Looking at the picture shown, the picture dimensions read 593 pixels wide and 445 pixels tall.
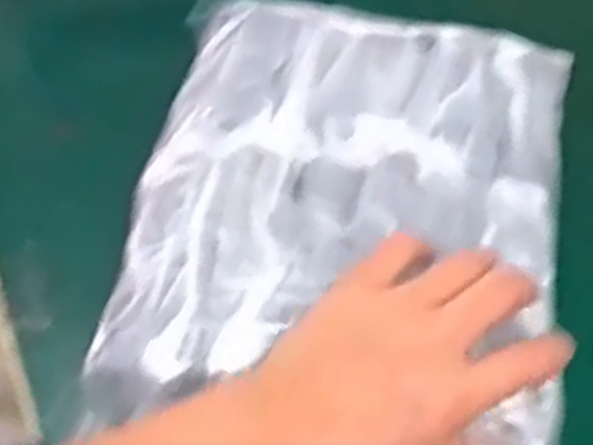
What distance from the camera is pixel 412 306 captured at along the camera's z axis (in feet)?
1.371

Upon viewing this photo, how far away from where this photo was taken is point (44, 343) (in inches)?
20.07

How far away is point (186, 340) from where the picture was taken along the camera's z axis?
1.452 ft

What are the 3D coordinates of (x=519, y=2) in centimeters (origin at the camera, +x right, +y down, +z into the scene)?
(16.9, -16.6, 76.2)

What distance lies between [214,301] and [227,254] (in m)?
0.024

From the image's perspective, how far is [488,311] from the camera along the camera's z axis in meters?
0.422

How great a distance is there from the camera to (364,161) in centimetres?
49.9

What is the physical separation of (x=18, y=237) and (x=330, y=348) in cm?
19.9

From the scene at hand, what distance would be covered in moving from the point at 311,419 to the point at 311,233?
0.102 meters

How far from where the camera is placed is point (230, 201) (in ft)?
1.558

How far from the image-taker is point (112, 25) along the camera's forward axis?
72.7 centimetres

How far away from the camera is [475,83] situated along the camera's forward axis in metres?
0.547

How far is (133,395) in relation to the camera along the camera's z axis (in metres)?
0.440

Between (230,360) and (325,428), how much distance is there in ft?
0.202

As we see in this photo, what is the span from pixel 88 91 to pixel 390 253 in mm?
382

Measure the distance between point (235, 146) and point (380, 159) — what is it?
7.1cm

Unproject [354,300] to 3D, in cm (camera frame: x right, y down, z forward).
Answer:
(2.4, 3.1, 42.0)

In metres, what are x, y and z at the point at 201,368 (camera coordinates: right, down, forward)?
(-0.040, 0.061, 0.441)
